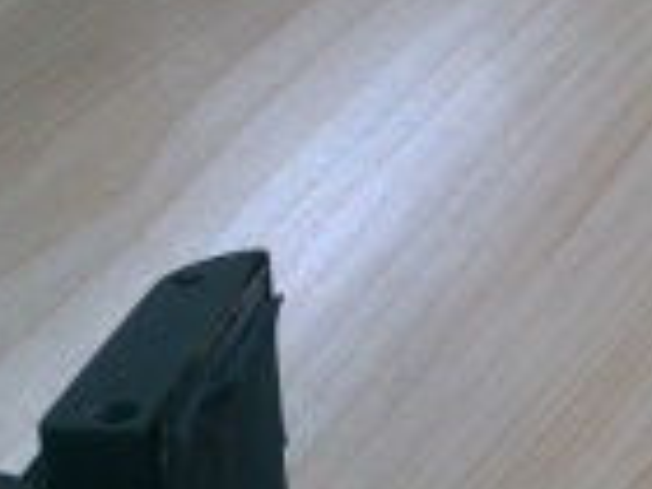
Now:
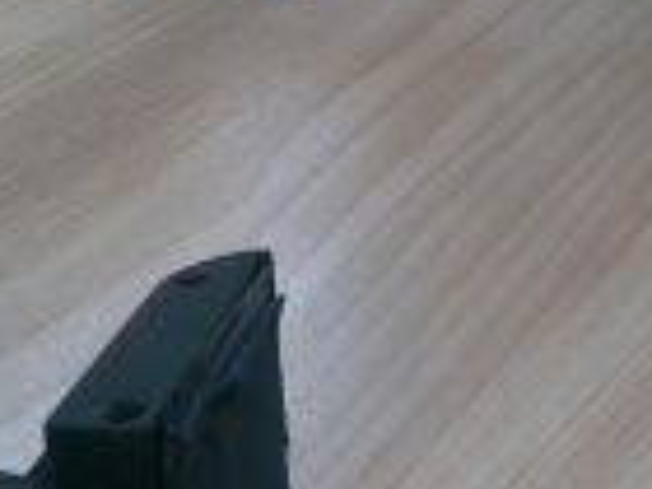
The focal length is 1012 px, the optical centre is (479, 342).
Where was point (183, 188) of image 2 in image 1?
[59, 178]
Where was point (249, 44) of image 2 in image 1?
[137, 2]
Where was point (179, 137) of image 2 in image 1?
[54, 117]
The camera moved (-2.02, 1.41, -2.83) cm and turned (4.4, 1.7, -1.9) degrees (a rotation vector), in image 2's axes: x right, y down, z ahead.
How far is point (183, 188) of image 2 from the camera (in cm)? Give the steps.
Same point in image 1: (59, 178)
Lens distortion: small
Corrected for the turn = (59, 178) rotated by (-4.4, -1.7, 1.9) degrees = (32, 241)
Parallax in x = 32 − 183 = -151 px
Pixels from centre = 32 − 479 = -447 px
Depth = (focal length × move right − pixels from centre × move ahead) / parallax = (1012 × (-2.02) − (-447) × (-2.83)) / (-151) = (-2044.24 − 1265.01) / (-151) = -3309.25 / (-151) = 21.9 cm
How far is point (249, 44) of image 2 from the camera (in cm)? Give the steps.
Same point in image 1: (137, 2)
Lens distortion: small
Corrected for the turn = (137, 2) rotated by (-4.4, -1.7, 1.9) degrees = (122, 72)
Parallax in x = 122 − 249 = -127 px
Pixels from centre = 122 − 479 = -357 px
Depth = (focal length × move right − pixels from centre × move ahead) / parallax = (1012 × (-2.02) − (-357) × (-2.83)) / (-127) = (-2044.24 − 1010.31) / (-127) = -3054.55 / (-127) = 24.1 cm
